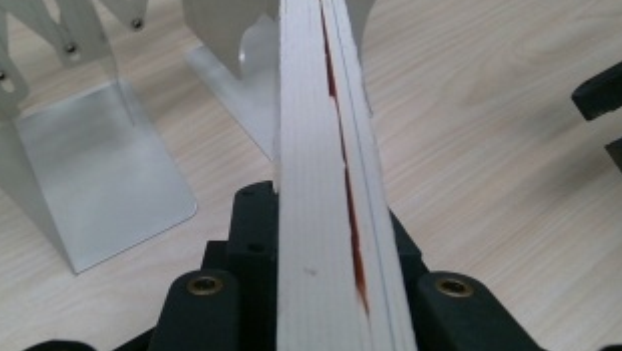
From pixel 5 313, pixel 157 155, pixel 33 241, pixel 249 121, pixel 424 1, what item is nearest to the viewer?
pixel 5 313

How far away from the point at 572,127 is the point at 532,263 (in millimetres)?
126

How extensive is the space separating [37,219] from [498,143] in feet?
1.015

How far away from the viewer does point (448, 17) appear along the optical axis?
404 millimetres

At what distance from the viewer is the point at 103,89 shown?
0.320m

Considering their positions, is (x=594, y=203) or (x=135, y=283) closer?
(x=135, y=283)

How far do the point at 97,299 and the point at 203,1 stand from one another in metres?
0.203

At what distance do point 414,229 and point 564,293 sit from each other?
0.305 ft

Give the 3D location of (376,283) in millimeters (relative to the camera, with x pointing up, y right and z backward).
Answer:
(-17, 10, -69)

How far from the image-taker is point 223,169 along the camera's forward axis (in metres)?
0.293

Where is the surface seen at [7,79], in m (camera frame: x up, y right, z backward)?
(0.066, -0.205, -0.276)

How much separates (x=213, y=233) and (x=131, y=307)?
2.55 inches

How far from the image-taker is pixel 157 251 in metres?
0.255

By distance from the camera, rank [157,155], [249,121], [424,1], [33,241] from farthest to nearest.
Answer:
[424,1] > [249,121] > [157,155] > [33,241]

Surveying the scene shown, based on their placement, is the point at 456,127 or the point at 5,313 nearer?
the point at 5,313

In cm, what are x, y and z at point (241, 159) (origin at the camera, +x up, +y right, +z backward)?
(1.1, -4.8, -29.8)

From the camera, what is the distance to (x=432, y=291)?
0.248ft

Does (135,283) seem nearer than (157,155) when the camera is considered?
Yes

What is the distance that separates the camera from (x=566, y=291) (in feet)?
0.885

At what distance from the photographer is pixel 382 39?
379mm

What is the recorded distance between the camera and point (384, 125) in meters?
0.327

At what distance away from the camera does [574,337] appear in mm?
254
